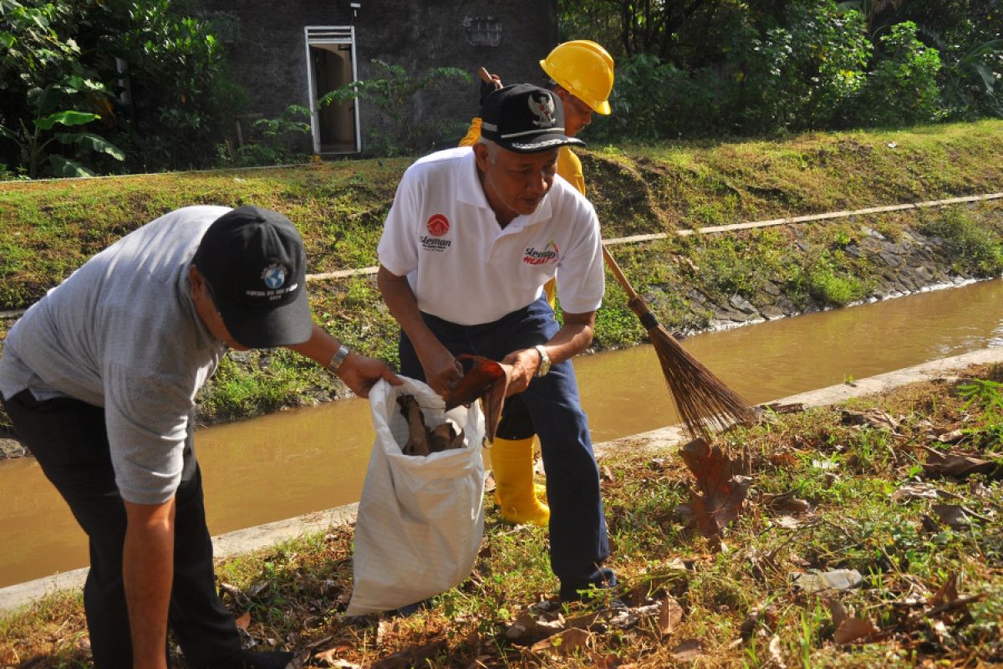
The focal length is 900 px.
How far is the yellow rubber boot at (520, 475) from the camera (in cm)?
390.4
